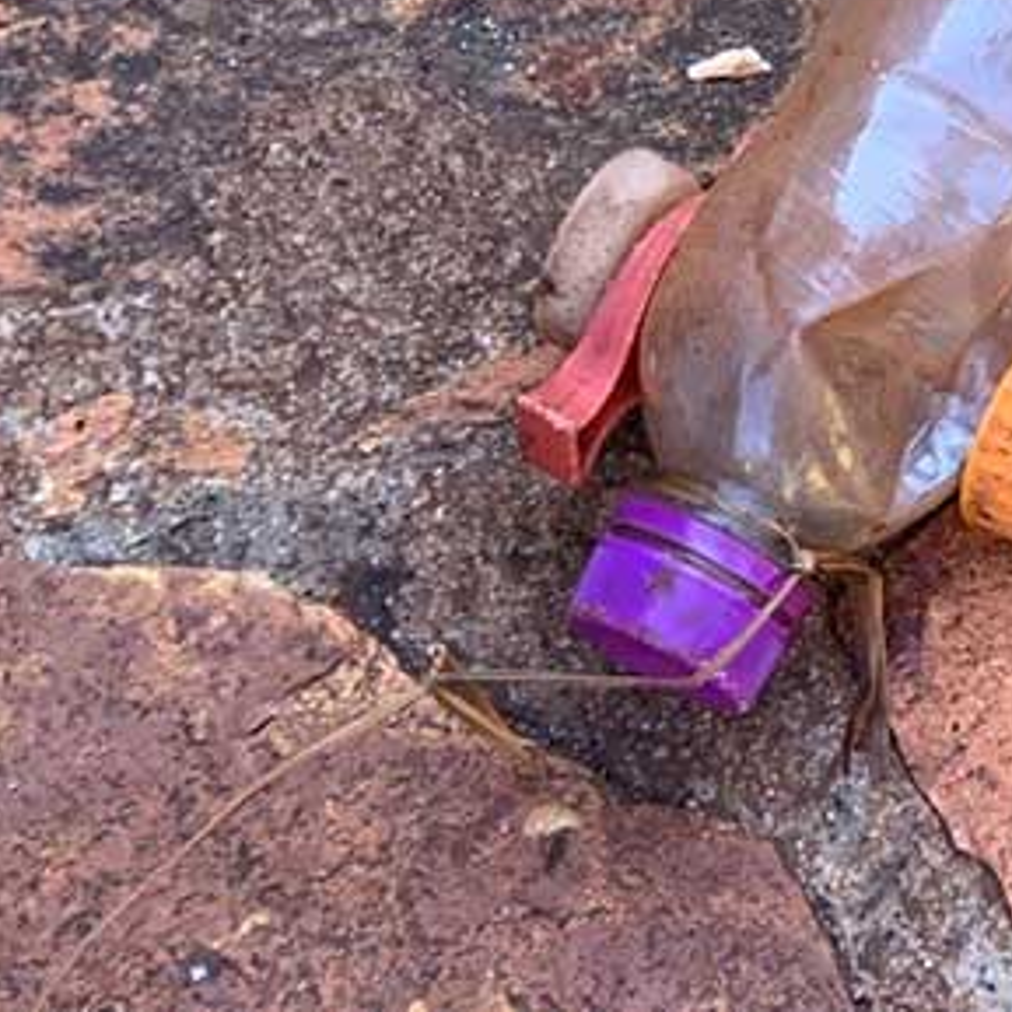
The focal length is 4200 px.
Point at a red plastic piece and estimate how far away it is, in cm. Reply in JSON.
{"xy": [600, 362], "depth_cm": 60.4}
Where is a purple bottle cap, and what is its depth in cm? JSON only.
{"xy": [684, 600], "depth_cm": 57.9}
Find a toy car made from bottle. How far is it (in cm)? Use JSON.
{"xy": [971, 103], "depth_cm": 64.9}
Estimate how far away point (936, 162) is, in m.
0.641
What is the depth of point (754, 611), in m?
0.582
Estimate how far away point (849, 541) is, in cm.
60.6
